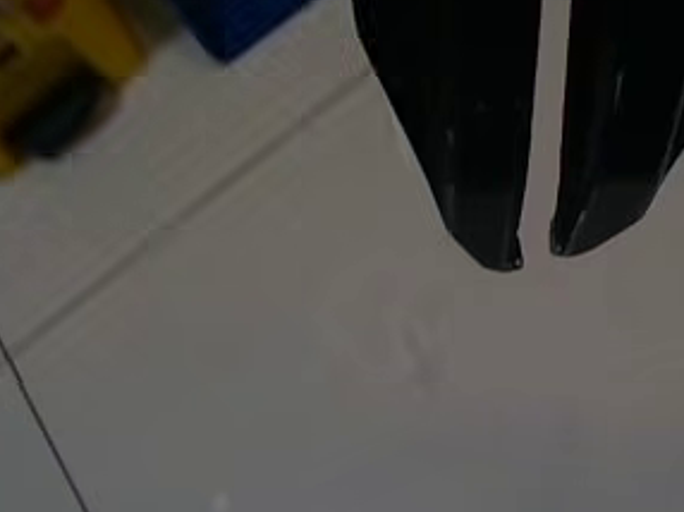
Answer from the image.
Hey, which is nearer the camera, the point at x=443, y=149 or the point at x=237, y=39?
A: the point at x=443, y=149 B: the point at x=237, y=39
A
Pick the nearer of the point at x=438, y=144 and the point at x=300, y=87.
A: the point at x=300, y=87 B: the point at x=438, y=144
B
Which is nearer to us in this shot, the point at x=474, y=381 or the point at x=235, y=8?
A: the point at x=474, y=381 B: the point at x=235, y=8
A
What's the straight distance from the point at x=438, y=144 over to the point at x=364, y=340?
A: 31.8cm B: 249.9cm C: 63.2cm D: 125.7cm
C
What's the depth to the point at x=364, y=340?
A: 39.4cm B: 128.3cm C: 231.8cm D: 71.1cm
D
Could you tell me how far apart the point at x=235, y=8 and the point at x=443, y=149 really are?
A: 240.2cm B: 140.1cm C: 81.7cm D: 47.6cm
C
